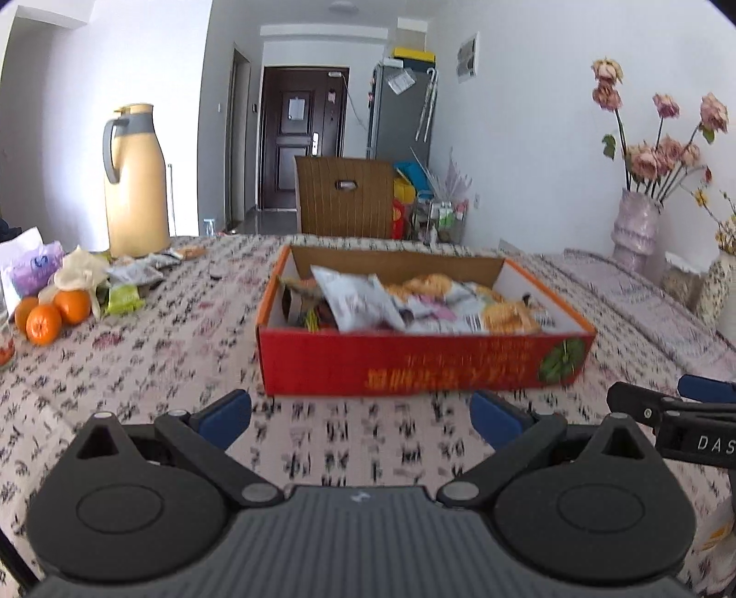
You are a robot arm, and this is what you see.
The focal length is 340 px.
(1) Who's closer to the camera, the table at (x=193, y=368) or the yellow jug at (x=136, y=183)?
A: the yellow jug B: the table
Solution: B
(2) please estimate depth for pixel (x=534, y=133)
A: 1273 millimeters B: 598 millimeters
Solution: A
(3) Which one's further back, pixel (x=269, y=32) or pixel (x=601, y=306)?
A: pixel (x=269, y=32) B: pixel (x=601, y=306)
Solution: A
